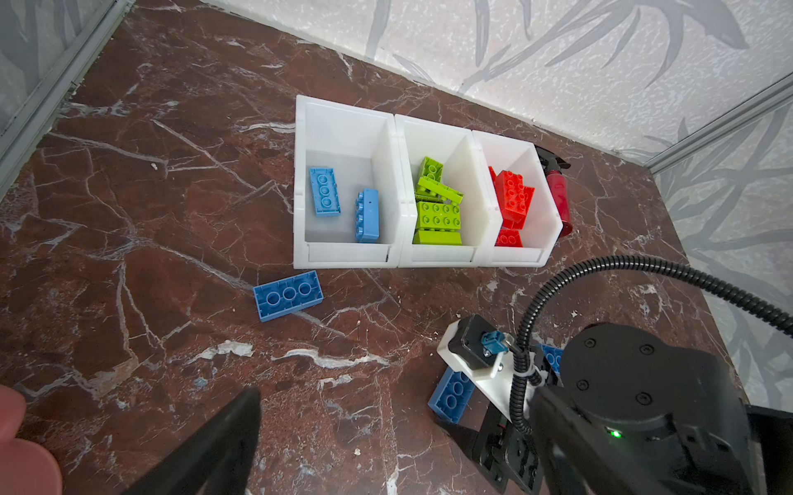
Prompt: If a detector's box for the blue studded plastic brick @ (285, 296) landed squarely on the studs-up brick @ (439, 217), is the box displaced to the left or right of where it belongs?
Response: right

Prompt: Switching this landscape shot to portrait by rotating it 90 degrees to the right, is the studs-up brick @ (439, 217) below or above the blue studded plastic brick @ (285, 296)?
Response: below

